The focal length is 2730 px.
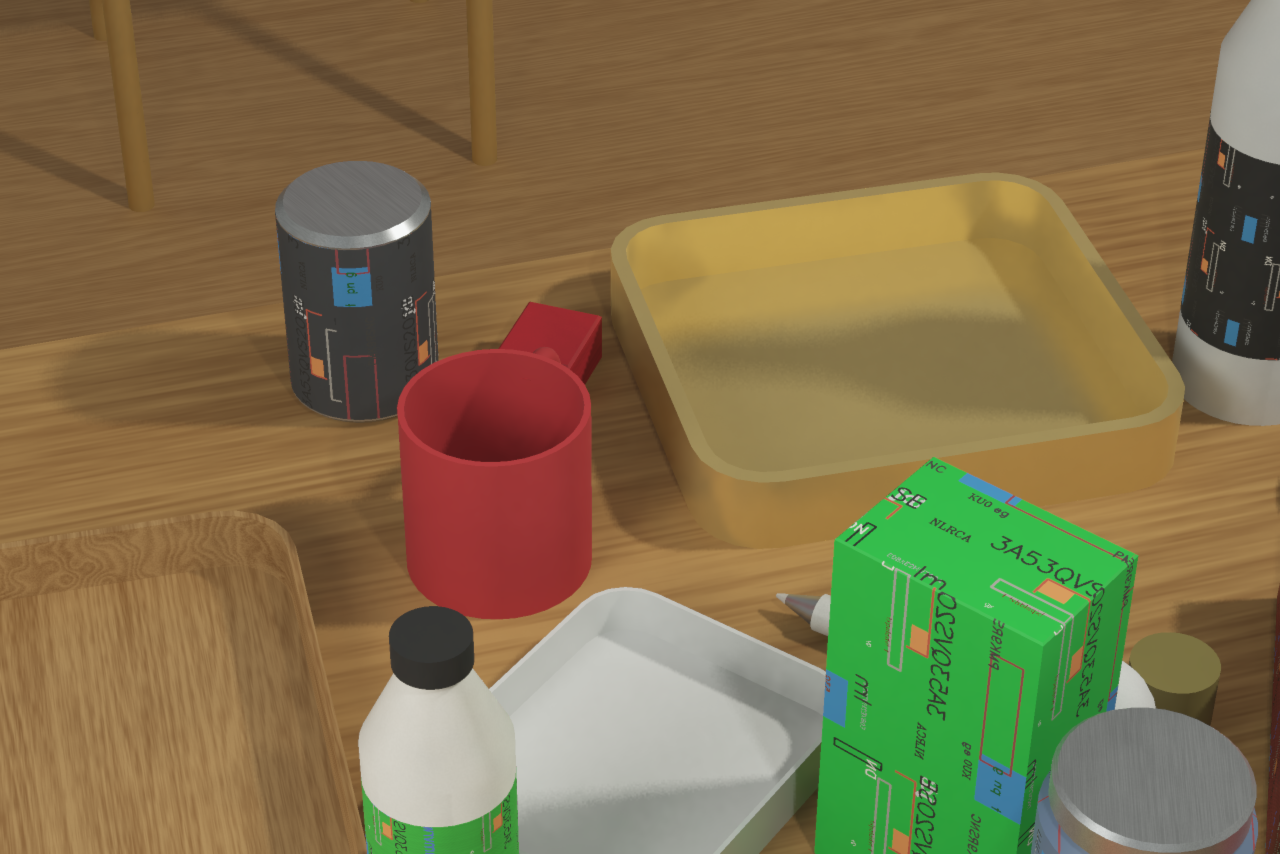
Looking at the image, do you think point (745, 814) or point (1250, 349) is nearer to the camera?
point (745, 814)

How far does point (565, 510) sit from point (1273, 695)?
0.32 metres

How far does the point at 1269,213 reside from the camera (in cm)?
126.9

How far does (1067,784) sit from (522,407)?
398mm

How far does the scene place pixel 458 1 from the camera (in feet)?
10.89

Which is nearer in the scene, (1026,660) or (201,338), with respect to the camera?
(1026,660)

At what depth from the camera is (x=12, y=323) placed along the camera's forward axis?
2785 millimetres

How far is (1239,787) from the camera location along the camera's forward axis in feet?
3.08

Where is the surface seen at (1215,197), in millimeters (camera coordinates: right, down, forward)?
(272, -108, 1287)

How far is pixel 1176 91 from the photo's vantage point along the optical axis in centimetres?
316.0

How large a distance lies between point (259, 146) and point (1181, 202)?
67.91 inches

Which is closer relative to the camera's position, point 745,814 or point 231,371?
point 745,814

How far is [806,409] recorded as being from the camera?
1.35 m

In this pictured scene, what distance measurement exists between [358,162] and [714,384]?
208 mm

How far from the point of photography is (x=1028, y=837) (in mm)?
1034

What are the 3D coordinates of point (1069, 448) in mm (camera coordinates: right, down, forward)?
(201, 10, 1274)

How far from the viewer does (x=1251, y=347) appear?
51.78 inches

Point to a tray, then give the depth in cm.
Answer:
(887, 353), 138.4 cm

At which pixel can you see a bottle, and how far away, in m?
(437,747), 0.974 m
